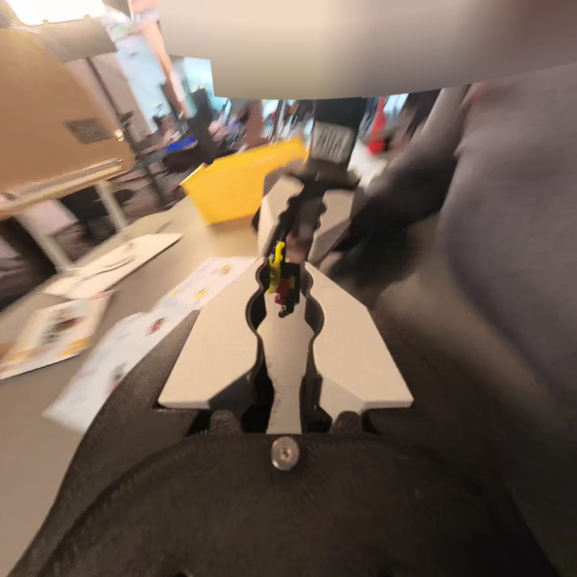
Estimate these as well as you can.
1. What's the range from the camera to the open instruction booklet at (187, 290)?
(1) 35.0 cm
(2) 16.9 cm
(1)
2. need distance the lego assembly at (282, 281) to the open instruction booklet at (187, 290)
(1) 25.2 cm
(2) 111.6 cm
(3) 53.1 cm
(1)
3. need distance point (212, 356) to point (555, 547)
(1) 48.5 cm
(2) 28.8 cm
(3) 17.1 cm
(3)
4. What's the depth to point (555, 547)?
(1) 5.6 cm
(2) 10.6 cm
(2)
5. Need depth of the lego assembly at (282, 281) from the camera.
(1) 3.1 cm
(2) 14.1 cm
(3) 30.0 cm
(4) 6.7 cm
(2)
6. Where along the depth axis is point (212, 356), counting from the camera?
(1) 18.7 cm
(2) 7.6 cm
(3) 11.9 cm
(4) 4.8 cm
(2)
